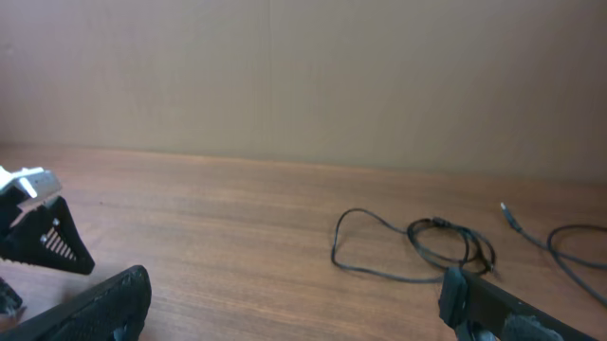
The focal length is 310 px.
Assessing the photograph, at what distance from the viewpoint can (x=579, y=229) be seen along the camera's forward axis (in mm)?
418

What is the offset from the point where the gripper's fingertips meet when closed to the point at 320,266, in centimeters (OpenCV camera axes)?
(2.4, 8.1, 27.2)

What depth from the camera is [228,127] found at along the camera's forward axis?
0.680 meters

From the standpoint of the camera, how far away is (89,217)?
479 millimetres

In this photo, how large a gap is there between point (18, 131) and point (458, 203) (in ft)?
3.481

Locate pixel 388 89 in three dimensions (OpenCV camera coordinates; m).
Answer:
(0.165, -0.150, 0.575)

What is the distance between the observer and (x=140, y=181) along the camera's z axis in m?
0.591

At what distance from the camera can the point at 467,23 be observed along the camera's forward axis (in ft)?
1.652

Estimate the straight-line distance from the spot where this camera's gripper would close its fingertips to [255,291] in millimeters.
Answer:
265

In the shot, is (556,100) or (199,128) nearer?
(556,100)

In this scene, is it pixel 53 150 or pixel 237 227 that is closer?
pixel 237 227

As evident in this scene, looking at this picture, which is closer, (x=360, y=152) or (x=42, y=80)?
(x=360, y=152)

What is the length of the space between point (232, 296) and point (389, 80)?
0.452 metres

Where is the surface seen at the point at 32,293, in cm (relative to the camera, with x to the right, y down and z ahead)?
(-29.8, 13.8, 33.9)

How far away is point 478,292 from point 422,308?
10.43 inches

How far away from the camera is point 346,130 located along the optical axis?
2.054 ft

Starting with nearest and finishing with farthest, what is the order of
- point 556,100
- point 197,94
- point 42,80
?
point 556,100 → point 197,94 → point 42,80

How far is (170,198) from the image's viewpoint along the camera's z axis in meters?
0.526

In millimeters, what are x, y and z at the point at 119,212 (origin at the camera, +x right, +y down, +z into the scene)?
(-290, 69, 488)

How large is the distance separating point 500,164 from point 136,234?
2.119ft

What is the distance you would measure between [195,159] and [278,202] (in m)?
0.277

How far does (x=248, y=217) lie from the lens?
46.8 centimetres

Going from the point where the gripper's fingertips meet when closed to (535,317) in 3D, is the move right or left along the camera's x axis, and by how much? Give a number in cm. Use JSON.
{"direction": "right", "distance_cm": 4.9}

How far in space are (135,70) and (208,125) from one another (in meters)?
0.197

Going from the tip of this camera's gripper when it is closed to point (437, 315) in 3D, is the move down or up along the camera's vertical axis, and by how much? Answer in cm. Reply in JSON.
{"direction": "down", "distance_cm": 10.9}

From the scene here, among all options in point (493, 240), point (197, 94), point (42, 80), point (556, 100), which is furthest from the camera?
point (42, 80)

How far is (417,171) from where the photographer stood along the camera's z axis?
59.6cm
